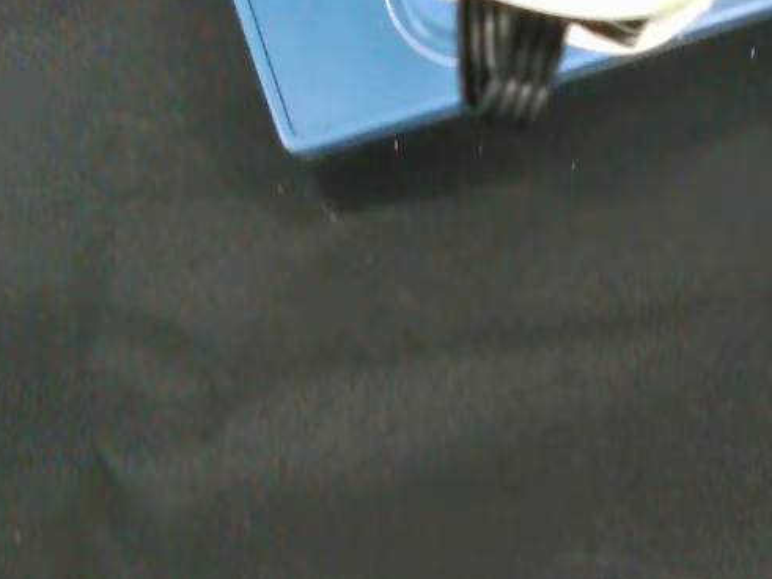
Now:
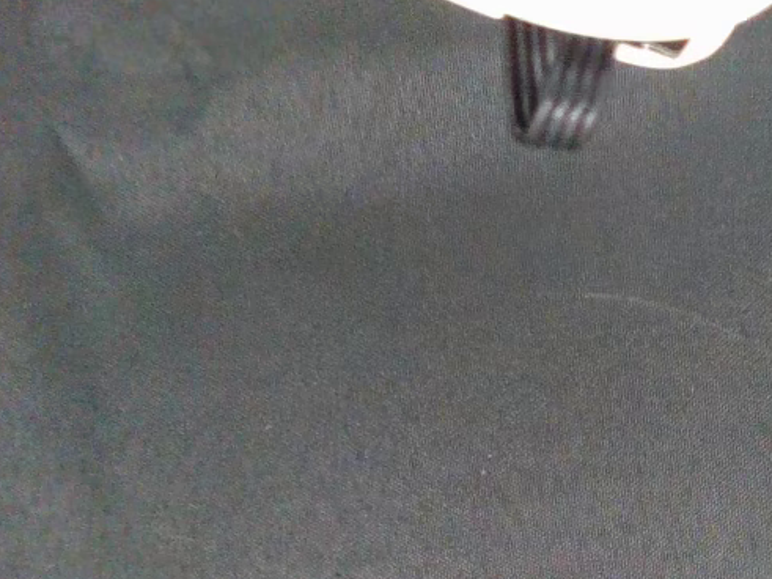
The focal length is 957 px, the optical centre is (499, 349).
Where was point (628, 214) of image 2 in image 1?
[585, 484]
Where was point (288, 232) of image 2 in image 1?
[292, 519]
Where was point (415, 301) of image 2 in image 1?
[403, 573]
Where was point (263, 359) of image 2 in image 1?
out of view
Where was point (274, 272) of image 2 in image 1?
[278, 556]
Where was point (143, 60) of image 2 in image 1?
[176, 386]
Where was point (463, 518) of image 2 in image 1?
out of view
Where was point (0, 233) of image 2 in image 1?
[43, 538]
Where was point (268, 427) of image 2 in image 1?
out of view
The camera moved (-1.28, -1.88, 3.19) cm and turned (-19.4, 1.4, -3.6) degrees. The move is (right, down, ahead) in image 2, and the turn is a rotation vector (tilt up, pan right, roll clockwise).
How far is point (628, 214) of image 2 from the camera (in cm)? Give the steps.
Same point in image 1: (585, 484)
Lens distortion: small
Corrected for the turn = (585, 484) rotated by (19.4, -1.4, 3.6) degrees = (564, 161)
Disparity in x = 564 − 628 = -64 px
Pixels from centre = 564 − 499 = 65 px
Depth = (focal length × move right − pixels from centre × move ahead) / disparity = (957 × (-1.28) − 65 × 3.19) / (-64) = (-1224.96 − 207.35) / (-64) = -1432.31 / (-64) = 22.4 cm
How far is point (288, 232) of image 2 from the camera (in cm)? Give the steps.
Same point in image 1: (292, 519)
Lens distortion: small
Corrected for the turn = (292, 519) rotated by (19.4, -1.4, 3.6) degrees = (267, 178)
Disparity in y = 178 − 232 = -54 px
Pixels from centre = 178 − 349 = -171 px
Depth = (focal length × move down − pixels from centre × move ahead) / disparity = (957 × (-1.88) − (-171) × 3.19) / (-54) = (-1799.16 − (-545.49)) / (-54) = -1253.67 / (-54) = 23.2 cm
